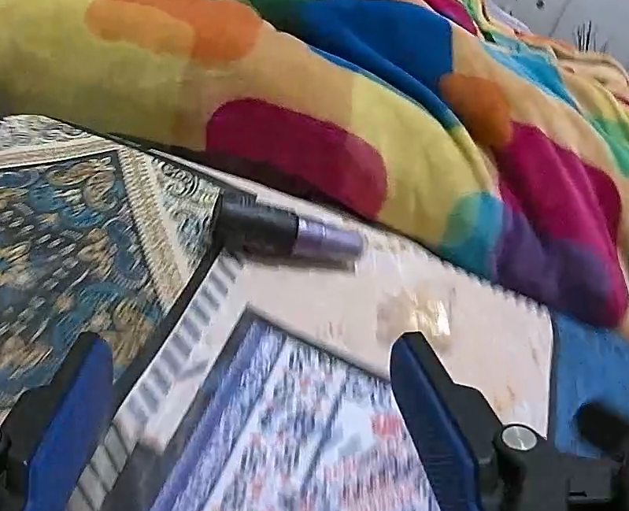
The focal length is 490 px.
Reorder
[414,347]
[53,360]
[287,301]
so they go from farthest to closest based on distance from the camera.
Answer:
[287,301] > [53,360] > [414,347]

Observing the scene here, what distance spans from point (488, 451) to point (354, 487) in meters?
0.137

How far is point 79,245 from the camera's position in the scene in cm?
22.8

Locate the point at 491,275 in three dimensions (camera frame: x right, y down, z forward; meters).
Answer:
(0.138, 0.017, 0.359)

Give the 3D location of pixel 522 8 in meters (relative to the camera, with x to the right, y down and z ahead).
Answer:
(0.733, -0.810, 1.377)

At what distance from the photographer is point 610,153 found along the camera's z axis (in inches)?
15.03

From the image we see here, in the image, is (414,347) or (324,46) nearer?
(414,347)

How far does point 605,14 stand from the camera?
1.615 m

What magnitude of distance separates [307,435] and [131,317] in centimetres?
9.7

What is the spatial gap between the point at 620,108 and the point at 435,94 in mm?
240

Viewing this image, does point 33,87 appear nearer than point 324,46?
Yes

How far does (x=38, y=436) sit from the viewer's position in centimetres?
7.1

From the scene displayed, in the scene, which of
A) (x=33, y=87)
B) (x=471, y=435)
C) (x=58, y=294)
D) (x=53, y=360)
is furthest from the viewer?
(x=33, y=87)

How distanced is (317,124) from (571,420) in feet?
0.842

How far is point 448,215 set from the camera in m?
0.347

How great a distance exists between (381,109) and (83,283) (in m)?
0.237

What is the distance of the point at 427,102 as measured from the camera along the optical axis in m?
0.367

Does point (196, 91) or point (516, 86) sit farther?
point (516, 86)

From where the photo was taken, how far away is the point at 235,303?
23.6 centimetres

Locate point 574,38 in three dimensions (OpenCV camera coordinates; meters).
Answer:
(1.155, -0.892, 1.719)

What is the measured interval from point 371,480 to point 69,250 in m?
0.184

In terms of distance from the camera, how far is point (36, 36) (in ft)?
0.946

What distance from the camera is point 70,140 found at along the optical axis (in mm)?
272
